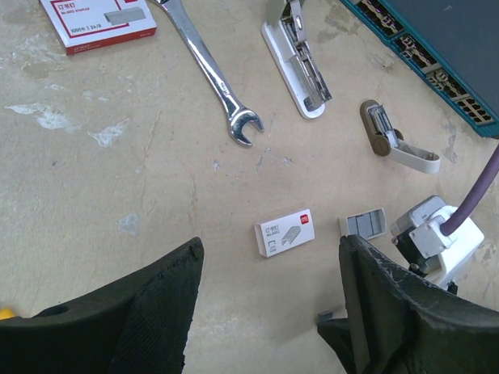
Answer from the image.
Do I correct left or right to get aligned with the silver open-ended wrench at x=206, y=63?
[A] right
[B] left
B
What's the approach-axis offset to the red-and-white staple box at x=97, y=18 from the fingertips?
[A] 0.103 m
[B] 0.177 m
B
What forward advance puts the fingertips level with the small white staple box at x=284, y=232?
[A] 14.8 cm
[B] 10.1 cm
B
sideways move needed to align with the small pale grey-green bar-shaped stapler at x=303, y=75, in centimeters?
right 1.6 cm
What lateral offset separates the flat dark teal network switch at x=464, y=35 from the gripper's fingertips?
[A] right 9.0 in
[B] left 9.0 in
A
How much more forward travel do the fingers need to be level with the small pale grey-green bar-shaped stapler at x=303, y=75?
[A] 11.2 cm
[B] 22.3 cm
B
